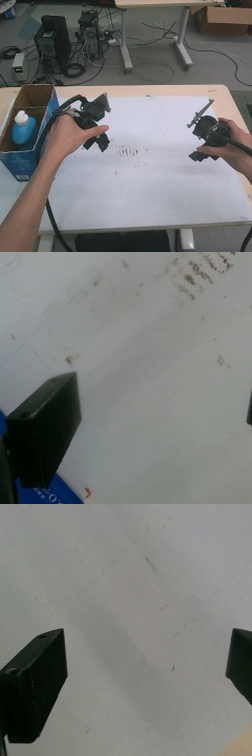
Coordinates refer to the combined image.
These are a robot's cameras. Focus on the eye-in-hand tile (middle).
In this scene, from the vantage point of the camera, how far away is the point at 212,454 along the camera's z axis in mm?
221

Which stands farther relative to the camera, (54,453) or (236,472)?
(236,472)

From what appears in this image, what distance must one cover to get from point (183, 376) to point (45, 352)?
13.3cm

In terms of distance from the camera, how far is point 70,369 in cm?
22.3

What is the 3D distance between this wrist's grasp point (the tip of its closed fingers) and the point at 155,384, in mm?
106

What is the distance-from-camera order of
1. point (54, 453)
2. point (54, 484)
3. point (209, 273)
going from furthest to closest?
point (54, 484) > point (209, 273) > point (54, 453)

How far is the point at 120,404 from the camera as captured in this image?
0.22 metres

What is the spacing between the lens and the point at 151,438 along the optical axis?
0.22 m

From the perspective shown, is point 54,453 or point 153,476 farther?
point 153,476

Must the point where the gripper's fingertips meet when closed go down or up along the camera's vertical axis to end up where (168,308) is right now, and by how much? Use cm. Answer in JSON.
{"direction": "up", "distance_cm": 7.2}

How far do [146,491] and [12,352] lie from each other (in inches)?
7.54

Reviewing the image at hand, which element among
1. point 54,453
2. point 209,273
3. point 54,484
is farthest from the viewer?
point 54,484

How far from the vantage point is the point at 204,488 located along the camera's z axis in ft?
0.74

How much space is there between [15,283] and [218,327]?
0.20m

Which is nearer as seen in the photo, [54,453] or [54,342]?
[54,453]

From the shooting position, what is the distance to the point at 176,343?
0.21 metres

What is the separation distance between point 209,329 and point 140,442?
128mm

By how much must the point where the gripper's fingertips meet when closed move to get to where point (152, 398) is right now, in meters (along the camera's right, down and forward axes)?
(0.008, 0.012, 0.107)

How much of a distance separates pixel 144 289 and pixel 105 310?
0.04 metres

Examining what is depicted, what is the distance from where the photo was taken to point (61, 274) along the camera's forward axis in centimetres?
21.4

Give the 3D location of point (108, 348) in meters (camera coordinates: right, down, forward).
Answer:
(-0.016, -0.028, 0.218)

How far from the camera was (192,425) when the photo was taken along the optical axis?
0.22 meters

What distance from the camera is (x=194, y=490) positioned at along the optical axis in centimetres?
22.7

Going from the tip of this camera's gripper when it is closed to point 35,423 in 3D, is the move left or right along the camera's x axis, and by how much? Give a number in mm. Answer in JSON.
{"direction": "left", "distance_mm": 45}

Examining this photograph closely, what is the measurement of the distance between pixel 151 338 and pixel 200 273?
74mm

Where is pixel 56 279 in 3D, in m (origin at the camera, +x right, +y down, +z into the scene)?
(-0.064, -0.091, 0.215)

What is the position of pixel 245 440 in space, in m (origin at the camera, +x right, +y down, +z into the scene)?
(0.118, 0.062, 0.217)
